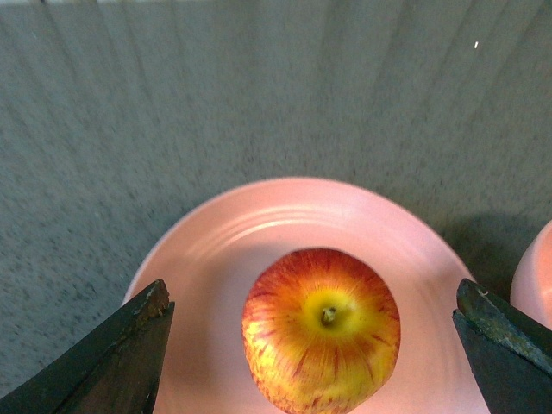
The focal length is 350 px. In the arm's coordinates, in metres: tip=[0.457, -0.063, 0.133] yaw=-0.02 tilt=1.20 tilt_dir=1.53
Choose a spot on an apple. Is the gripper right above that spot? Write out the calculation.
Apple: at (321, 329)
Going straight down, the gripper lands at: (292, 330)
Gap right in the picture ≈ 0.012 m
Gap up in the picture ≈ 0.001 m
Picture right, in the arm's axes = (cos(yaw), sin(yaw)) = (cos(-0.02), sin(-0.02)) = (1.000, -0.020)
Picture up, in the arm's axes = (-sin(yaw), cos(yaw)) = (0.020, 1.000)
Move = gap right · picture right + gap up · picture up = 0.012 · (1.000, -0.020) + 0.001 · (0.020, 1.000) = (0.012, 0.001) m
New position = tip + move = (0.457, -0.063) + (0.012, 0.001) = (0.469, -0.062) m
Distance to move = √(0.012² + 0.001²) = 0.012 m
Lined up (within 0.02 m)? 0.012 < 0.02, so yes
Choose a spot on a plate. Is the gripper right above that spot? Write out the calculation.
Plate: at (260, 224)
Going straight down, the gripper lands at: (292, 330)
Gap right in the picture ≈ -0.014 m
Gap up in the picture ≈ 0.088 m
Picture right, in the arm's axes = (cos(yaw), sin(yaw)) = (cos(-0.02), sin(-0.02)) = (1.000, -0.020)
Picture up, in the arm's axes = (-sin(yaw), cos(yaw)) = (0.020, 1.000)
Move = gap right · picture right + gap up · picture up = -0.014 · (1.000, -0.020) + 0.088 · (0.020, 1.000) = (-0.012, 0.088) m
New position = tip + move = (0.457, -0.063) + (-0.012, 0.088) = (0.445, 0.025) m
Distance to move = √((-0.012)² + 0.088²) = 0.089 m
Lined up (within 0.02 m)? 0.089 ≥ 0.02, so no
